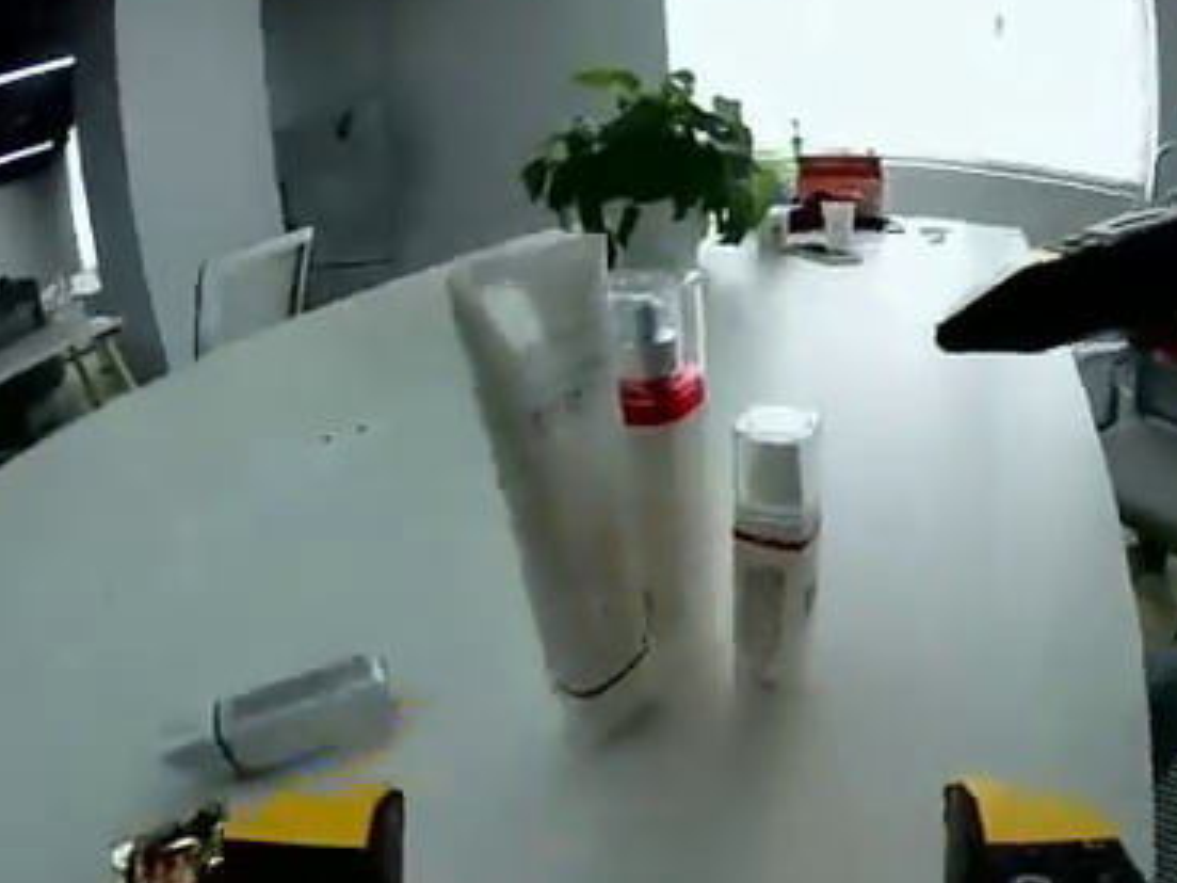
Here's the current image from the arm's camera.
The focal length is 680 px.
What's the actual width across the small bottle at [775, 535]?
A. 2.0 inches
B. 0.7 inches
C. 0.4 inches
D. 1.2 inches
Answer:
D
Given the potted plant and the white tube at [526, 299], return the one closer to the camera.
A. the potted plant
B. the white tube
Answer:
B
